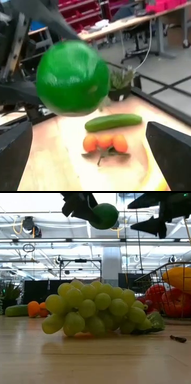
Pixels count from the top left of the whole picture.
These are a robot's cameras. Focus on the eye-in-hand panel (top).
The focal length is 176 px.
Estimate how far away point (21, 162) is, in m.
0.09
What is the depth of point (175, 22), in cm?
298.6
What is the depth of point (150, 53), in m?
3.22
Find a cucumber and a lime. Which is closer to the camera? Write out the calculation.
Cucumber: at (113, 122), depth ≈ 49.9 cm
Lime: at (73, 79), depth ≈ 12.3 cm
Compare the depths: 12.3 < 49.9
Closer: lime
